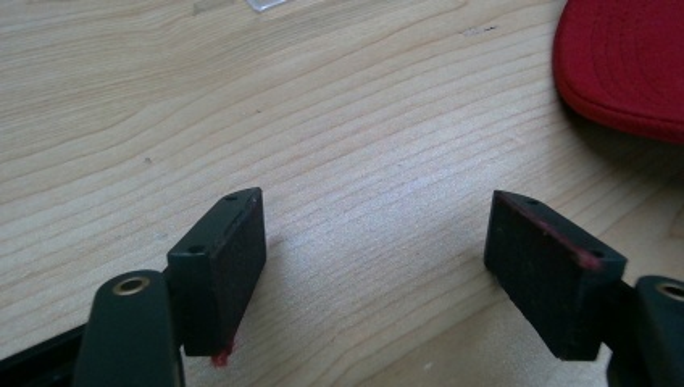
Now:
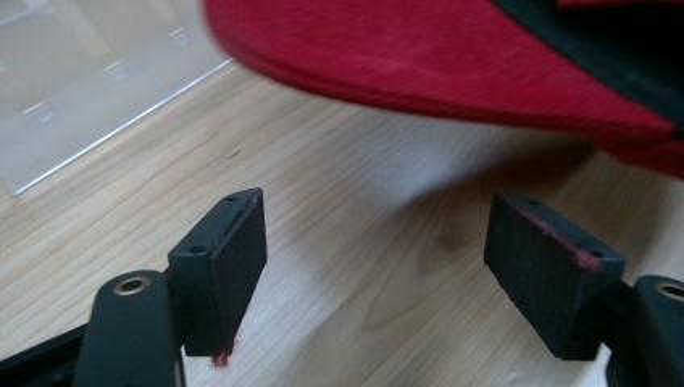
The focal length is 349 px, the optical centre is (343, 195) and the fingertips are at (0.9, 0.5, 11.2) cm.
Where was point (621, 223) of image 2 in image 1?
out of view
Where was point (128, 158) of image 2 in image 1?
[370, 5]
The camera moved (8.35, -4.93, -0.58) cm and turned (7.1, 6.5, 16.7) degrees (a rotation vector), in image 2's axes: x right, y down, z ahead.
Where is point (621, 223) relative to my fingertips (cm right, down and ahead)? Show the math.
Match in image 1: out of view, so can't triangulate
Depth ≈ 14.3 cm
Right of the camera = (x − centre x) × depth ÷ focal length = (621 − 343) × 14.3 ÷ 349 = 11.4 cm
Down from the camera = (y − centre y) × depth ÷ focal length = (223 − 195) × 14.3 ÷ 349 = 1.1 cm
From the fingertips = (right, down, depth) − fingertips = (11.4, 1.1, 14.3) − (0.9, 0.5, 11.2) = (10.5, 0.6, 3.1) cm
Would the fingertips close on that exact spot? no
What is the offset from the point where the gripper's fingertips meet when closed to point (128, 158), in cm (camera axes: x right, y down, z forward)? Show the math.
Match in image 1: (370, 5)
Lens distortion: small
Without the rotation = (370, 5) rotated by (-7.1, -6.5, -16.7) degrees = (284, 62)
Shift in x = 284 − 128 = 156 px
Pixels from centre = 284 − 343 = -59 px
Depth = (focal length × move right − pixels from centre × move ahead) ÷ shift = (349 × 8.35 − (-59) × (-0.58)) ÷ 156 = (2914.15 − 34.22) ÷ 156 = 2879.93 ÷ 156 = 18.5 cm
Right of the camera = (x − centre x) × depth ÷ focal length = (128 − 343) × 18.5 ÷ 349 = -11.4 cm
Down from the camera = (y − centre y) × depth ÷ focal length = (158 − 195) × 18.5 ÷ 349 = -2.0 cm
From the fingertips = (right, down, depth) − fingertips = (-11.4, -2.0, 18.5) − (0.9, 0.5, 11.2) = (-12.3, -2.5, 7.3) cm
Would the fingertips close on that exact spot? no
